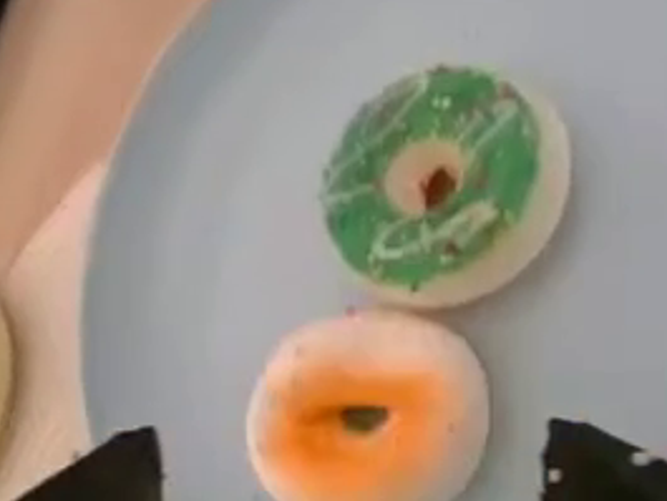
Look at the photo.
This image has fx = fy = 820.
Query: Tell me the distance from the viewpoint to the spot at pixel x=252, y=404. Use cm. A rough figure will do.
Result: 17
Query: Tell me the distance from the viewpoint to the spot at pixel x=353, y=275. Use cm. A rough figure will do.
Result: 17
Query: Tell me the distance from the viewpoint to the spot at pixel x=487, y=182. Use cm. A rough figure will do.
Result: 16
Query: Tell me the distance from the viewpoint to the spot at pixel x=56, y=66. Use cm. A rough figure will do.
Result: 29
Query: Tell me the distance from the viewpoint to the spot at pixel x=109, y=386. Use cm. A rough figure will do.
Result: 20
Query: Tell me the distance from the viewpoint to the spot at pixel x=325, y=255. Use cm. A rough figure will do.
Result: 19
